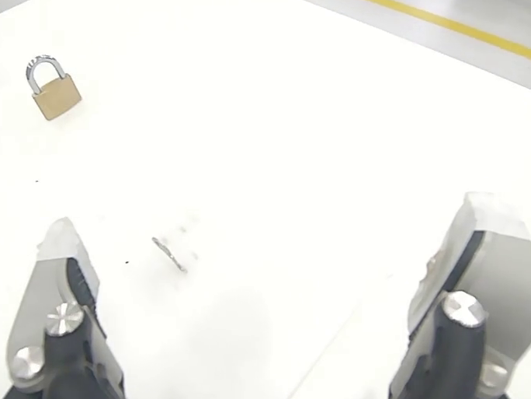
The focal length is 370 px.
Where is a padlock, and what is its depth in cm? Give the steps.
Pixel: (60, 92)
Endpoints: (34, 94), (67, 74)
Span in pixels = sqrt((67 - 34)**2 + (94 - 74)**2) = 39 px
Physical span ~ 4.1 cm
Distance = focal length * physical span / span in pixels = 370 * 4.1 / 39 = 38.9 cm
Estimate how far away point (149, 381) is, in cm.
23.7
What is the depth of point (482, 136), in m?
0.354
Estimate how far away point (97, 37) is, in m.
0.499
